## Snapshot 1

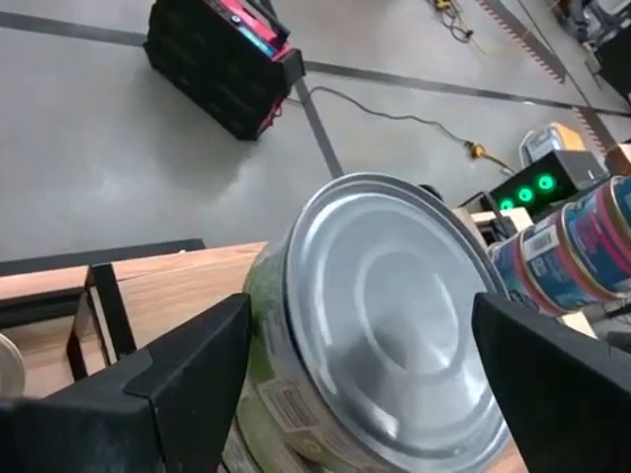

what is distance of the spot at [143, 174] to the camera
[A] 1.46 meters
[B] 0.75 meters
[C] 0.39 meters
[A]
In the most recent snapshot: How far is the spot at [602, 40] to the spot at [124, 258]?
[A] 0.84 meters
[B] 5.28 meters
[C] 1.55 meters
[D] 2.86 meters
[B]
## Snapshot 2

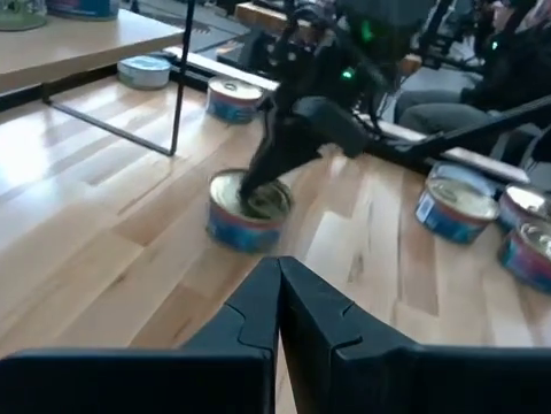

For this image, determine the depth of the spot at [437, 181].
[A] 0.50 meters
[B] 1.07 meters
[A]
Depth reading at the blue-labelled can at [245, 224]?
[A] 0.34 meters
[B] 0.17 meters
[A]
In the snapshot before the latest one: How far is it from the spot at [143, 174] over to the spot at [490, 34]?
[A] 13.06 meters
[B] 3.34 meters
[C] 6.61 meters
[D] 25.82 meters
[B]
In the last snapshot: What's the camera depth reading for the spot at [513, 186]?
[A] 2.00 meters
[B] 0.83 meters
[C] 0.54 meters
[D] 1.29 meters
[C]
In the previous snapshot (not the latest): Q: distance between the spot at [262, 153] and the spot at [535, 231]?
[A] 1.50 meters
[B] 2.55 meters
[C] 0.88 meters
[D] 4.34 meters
[A]
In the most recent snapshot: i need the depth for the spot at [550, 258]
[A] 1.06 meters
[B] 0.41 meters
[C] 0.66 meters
[B]
